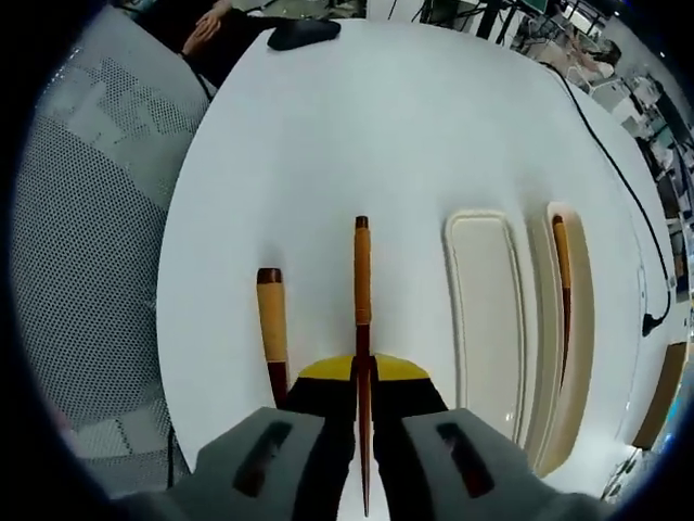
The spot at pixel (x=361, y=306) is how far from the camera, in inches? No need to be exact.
Approx. 5 in
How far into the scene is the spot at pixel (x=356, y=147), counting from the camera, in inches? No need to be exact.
Approx. 6 in
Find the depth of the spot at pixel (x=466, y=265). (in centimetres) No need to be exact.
Approx. 13 cm
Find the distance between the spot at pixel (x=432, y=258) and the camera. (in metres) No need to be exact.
Approx. 0.14 m
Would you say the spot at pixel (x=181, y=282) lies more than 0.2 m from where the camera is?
No
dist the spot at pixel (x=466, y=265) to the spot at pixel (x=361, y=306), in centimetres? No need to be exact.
Approx. 7 cm
